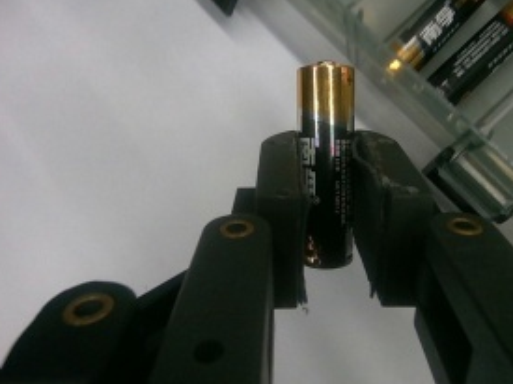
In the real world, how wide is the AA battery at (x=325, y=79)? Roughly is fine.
Approximately 0.01 m.
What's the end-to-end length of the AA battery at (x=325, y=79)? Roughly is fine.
Approximately 0.04 m.
